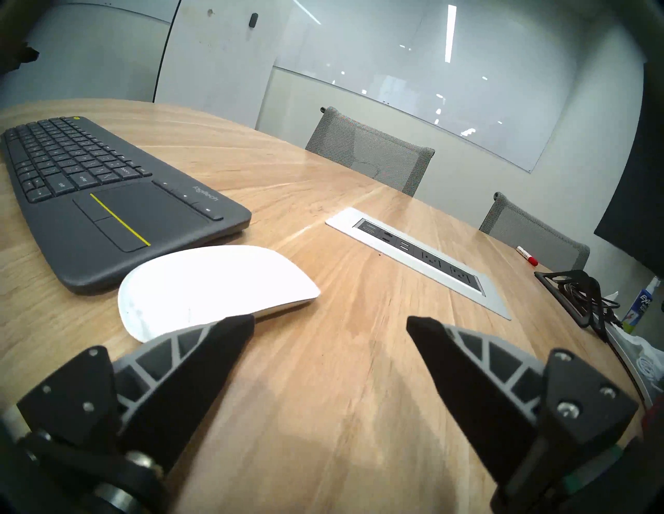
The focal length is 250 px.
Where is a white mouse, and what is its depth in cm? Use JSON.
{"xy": [199, 286], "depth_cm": 11.7}
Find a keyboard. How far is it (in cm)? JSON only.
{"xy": [104, 207], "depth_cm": 14.2}
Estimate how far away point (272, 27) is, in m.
2.06
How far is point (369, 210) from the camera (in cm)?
44.1
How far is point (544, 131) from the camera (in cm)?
188.5
